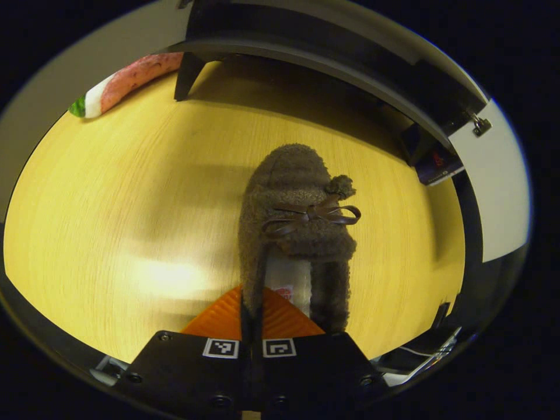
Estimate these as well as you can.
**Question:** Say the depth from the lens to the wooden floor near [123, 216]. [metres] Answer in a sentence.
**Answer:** The wooden floor near [123, 216] is at a depth of 0.151 metres.

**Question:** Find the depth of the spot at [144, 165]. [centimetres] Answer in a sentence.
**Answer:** Seen from the camera, the spot at [144, 165] lies at a depth of 17.6 centimetres.

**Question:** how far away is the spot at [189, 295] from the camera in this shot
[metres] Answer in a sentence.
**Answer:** The estimated depth of the spot at [189, 295] from the camera is 0.151 metres.

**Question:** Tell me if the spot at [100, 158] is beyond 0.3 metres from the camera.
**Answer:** No.

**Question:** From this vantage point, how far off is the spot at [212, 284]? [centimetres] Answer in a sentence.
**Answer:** The distance between the lens and the spot at [212, 284] is 16.2 centimetres.

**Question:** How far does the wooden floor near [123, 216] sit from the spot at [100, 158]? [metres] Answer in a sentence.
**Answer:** The wooden floor near [123, 216] lies at a distance from the spot at [100, 158] of about 0.113 metres.

